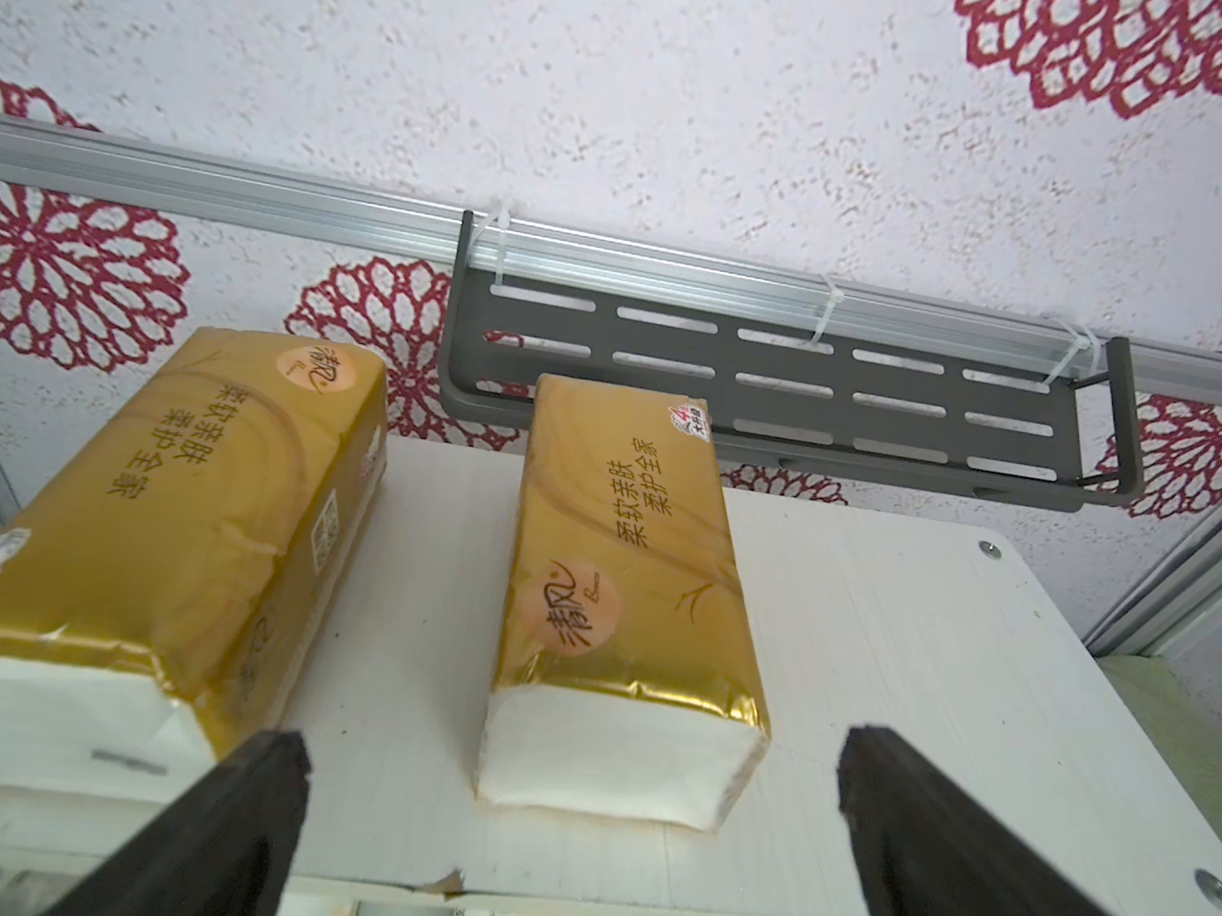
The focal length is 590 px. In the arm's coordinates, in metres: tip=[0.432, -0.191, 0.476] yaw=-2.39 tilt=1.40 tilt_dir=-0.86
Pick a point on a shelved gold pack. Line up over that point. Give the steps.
Shelved gold pack: pixel (108, 647)
Going straight down, the gripper lands: below the picture
Error right in the picture ≈ -0.108 m
Error up in the picture ≈ 0.040 m
Picture right, in the arm's axes = (cos(yaw), sin(yaw)) = (cos(-2.39), sin(-2.39)) = (-0.731, -0.683)
Picture up, in the arm's axes = (-sin(yaw), cos(yaw)) = (0.683, -0.731)
Move = error right × picture right + error up × picture up = -0.108 × (-0.731, -0.683) + 0.040 × (0.683, -0.731) = (0.106, 0.045) m
Goal = tip + move = (0.432, -0.191) + (0.106, 0.045) = (0.538, -0.146) m
Length of the move = √(0.106² + 0.045²) = 0.115 m
Already lined up (within 0.02 m)? 0.115 ≥ 0.02, so no
